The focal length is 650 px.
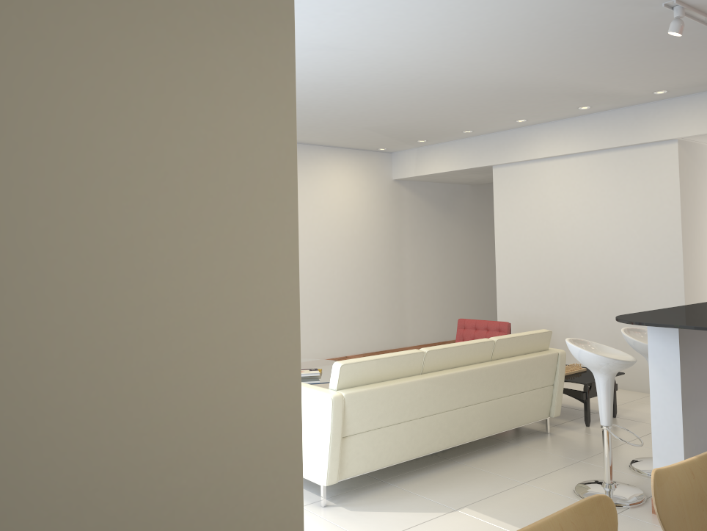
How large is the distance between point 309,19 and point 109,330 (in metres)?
3.10

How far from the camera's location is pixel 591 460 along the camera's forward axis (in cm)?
511

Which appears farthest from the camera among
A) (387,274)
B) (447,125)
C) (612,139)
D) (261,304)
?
(387,274)

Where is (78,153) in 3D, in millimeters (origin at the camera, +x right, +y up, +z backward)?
(-724, 295, -1690)

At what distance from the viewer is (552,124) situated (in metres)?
7.97

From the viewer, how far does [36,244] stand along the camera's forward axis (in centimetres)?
163

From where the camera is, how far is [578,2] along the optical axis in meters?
4.05

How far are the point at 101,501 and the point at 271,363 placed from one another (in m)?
0.60

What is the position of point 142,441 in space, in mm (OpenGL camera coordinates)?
(-578, -479, -1813)

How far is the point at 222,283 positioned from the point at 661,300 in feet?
20.9

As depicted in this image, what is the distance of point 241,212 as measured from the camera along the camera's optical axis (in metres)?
2.00

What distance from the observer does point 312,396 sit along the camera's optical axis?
14.1ft

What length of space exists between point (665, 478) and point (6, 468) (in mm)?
2016

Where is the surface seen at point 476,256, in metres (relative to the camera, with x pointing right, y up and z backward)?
(2.18, 0.16, -11.53)

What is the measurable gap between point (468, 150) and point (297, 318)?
24.1 feet

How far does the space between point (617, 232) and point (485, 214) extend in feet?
14.1

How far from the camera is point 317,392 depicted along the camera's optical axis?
14.0 ft

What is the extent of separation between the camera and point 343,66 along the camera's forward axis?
5362 millimetres

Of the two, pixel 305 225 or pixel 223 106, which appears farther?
pixel 305 225

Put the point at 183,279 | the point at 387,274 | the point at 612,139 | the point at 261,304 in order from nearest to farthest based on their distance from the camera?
the point at 183,279 → the point at 261,304 → the point at 612,139 → the point at 387,274

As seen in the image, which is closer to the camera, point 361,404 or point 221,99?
point 221,99

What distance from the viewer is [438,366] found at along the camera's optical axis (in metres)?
4.87

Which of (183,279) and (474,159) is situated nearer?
(183,279)
